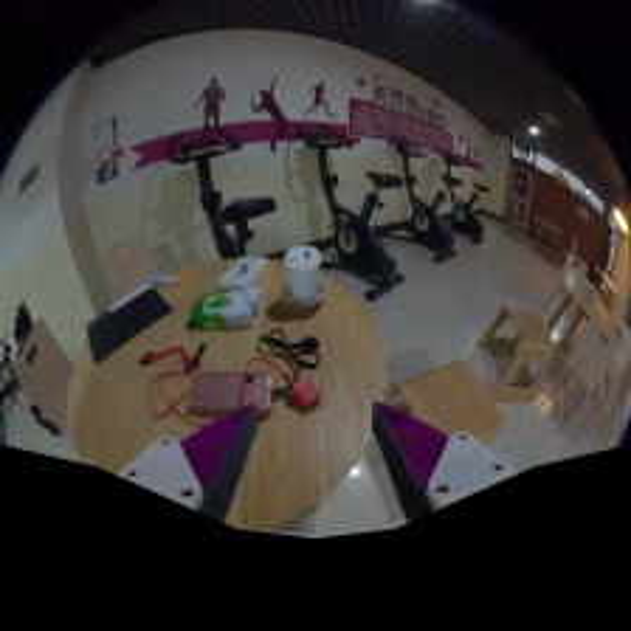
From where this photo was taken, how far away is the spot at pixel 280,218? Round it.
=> 2.4 meters
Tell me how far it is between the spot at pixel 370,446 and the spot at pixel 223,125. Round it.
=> 2.5 meters
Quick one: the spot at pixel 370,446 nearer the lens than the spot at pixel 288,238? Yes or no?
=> Yes
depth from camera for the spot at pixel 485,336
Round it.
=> 1.5 meters
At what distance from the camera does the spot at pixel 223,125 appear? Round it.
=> 1.5 meters
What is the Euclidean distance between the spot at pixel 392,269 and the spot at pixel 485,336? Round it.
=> 1.0 meters
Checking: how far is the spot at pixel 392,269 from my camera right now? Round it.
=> 2.0 meters
